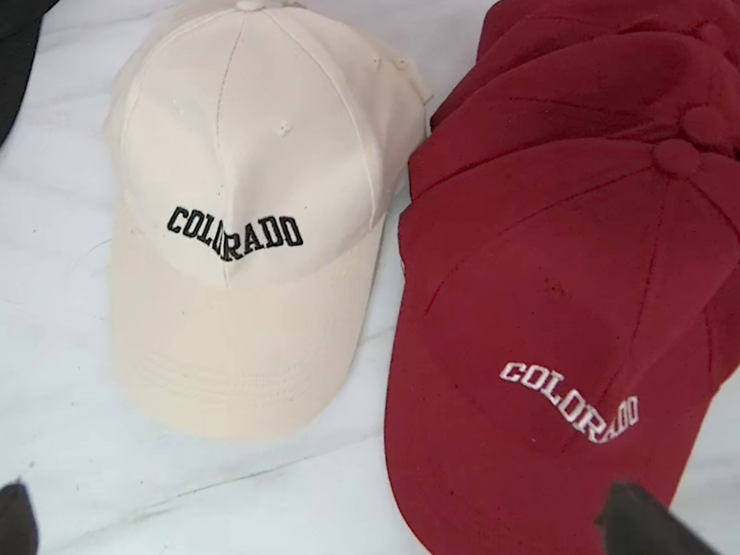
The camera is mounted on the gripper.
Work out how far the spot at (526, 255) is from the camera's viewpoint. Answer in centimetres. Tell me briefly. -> The estimated depth of the spot at (526, 255) from the camera is 25.8 cm.
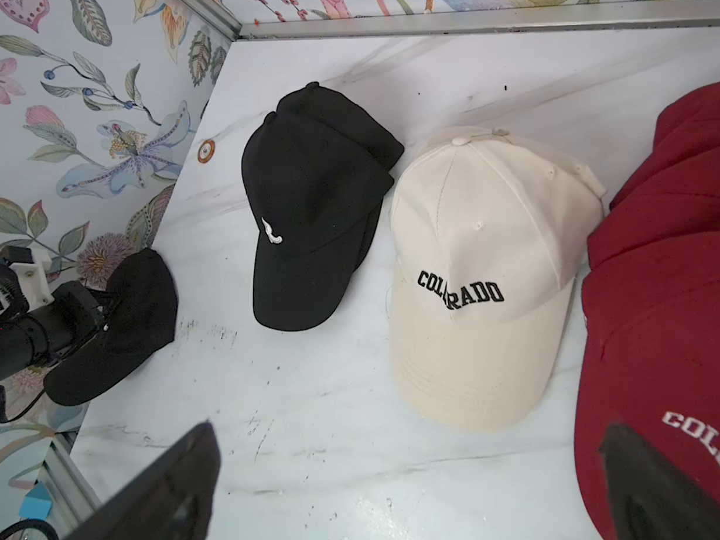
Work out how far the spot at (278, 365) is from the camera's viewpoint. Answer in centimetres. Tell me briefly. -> The estimated depth of the spot at (278, 365) from the camera is 50.5 cm.
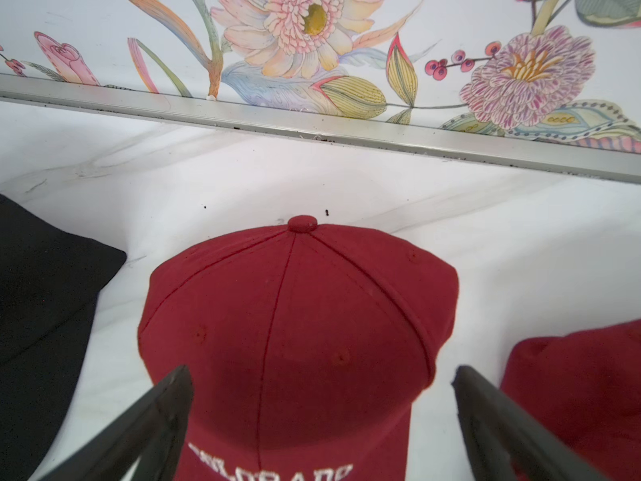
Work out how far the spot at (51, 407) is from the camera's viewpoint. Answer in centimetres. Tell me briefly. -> The estimated depth of the spot at (51, 407) from the camera is 18.4 cm.
